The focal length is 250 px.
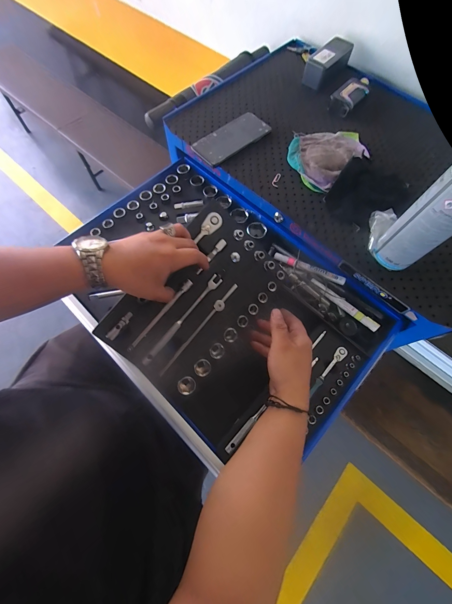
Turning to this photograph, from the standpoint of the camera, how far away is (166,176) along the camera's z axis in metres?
0.585

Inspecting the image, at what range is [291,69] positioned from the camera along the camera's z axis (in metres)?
0.633

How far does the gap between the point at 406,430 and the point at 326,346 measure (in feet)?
3.757

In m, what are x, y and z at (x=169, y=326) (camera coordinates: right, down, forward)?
(-0.093, 0.040, 0.414)

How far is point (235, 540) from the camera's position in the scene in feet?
0.890

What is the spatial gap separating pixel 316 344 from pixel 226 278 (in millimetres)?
203

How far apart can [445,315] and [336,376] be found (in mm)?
190

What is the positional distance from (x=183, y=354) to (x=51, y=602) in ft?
0.926

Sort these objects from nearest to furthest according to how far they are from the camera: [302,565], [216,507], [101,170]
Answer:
[216,507], [302,565], [101,170]

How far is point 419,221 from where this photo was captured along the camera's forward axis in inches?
13.24

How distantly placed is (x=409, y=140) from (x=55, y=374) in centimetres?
85.7

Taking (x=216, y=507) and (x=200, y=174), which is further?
(x=200, y=174)

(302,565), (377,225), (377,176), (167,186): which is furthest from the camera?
(302,565)

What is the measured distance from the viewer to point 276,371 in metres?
0.349

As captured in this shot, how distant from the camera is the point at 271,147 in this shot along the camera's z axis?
52.2cm

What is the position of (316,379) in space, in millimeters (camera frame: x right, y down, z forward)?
(154, 132, 429)

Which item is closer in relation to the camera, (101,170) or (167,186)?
(167,186)

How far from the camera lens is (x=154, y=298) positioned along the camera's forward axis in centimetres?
37.0

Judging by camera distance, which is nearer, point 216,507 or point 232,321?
point 216,507

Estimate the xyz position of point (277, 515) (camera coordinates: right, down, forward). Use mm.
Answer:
(54, 227, 268)

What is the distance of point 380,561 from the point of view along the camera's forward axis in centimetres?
100.4

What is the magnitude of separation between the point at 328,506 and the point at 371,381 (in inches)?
25.11

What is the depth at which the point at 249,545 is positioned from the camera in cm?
26.4
